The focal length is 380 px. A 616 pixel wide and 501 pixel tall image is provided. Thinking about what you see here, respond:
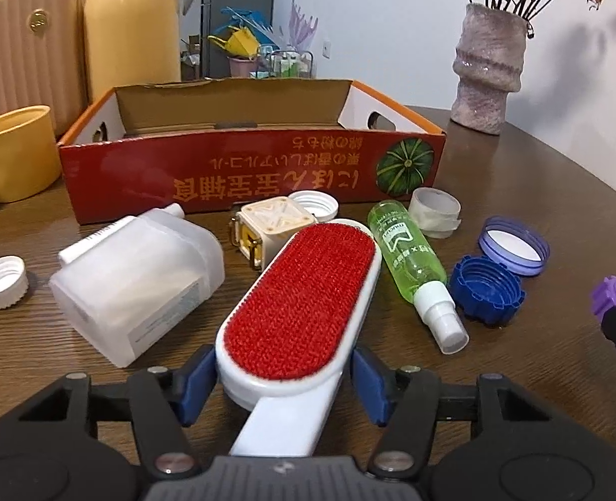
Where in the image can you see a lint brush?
(302, 298)

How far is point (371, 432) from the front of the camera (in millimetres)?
163

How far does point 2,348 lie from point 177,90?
1.238 feet

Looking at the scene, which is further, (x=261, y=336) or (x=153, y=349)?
(x=153, y=349)

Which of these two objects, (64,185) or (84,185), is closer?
(84,185)

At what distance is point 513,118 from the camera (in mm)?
783

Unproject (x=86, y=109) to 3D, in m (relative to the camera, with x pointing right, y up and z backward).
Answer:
(-0.315, 0.207, -0.445)

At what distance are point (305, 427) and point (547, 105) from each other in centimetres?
87.4

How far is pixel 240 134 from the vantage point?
0.876 feet

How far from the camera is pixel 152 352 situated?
186mm

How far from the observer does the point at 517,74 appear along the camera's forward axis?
564 millimetres

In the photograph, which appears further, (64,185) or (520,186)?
(520,186)

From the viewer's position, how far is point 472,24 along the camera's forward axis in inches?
21.38

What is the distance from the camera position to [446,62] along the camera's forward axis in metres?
1.006

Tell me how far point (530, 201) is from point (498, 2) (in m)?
0.403

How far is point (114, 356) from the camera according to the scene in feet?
0.550

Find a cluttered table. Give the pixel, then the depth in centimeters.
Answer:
(538, 207), 39.8 centimeters

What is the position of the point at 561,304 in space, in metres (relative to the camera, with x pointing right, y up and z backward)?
(0.208, -0.042, -0.254)

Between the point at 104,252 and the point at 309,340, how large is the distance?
12.6 cm
